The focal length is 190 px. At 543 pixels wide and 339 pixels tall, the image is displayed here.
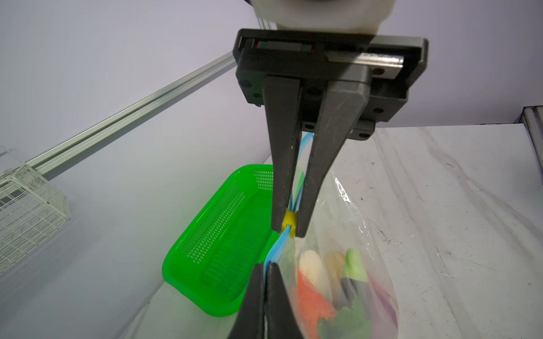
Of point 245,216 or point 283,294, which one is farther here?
point 245,216

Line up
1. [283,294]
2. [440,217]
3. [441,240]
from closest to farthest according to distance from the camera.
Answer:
[283,294], [441,240], [440,217]

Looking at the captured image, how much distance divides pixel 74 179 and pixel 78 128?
0.336 feet

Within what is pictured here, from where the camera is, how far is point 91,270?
0.44m

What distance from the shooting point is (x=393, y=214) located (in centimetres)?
43.7

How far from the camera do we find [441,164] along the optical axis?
48.7 cm

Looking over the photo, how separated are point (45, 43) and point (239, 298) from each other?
0.56 meters

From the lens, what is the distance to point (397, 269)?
0.36 m

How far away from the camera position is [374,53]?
98mm

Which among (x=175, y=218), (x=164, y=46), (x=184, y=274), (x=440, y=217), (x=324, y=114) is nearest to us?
(x=324, y=114)

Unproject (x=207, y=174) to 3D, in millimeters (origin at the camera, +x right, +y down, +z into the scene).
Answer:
(-197, 23, 638)

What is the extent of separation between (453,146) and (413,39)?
602 mm

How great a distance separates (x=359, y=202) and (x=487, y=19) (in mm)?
520

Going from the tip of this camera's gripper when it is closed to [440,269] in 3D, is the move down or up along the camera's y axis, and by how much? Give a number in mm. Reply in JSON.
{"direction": "down", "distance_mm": 116}

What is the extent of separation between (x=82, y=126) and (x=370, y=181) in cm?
70.1

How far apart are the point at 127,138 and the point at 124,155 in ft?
0.13

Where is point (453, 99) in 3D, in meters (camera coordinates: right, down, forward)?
(0.571, -0.194, 0.583)

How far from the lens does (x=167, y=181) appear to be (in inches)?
21.55

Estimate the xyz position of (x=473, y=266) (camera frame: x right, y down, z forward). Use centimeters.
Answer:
(34.6, 15.6, 31.9)

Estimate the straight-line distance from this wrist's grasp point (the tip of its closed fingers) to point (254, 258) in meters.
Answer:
0.43

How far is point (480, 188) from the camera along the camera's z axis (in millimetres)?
407

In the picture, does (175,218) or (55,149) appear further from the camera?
(175,218)

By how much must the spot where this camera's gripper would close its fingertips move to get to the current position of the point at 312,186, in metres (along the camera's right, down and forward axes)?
(0.025, -0.041, 0.009)

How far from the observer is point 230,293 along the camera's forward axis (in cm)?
44.2

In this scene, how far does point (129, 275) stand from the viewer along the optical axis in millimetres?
500

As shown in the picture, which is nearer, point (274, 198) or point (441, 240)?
point (274, 198)

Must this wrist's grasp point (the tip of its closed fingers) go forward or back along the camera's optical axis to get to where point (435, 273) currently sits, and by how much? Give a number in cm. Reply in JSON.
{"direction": "forward", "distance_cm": 23.7}
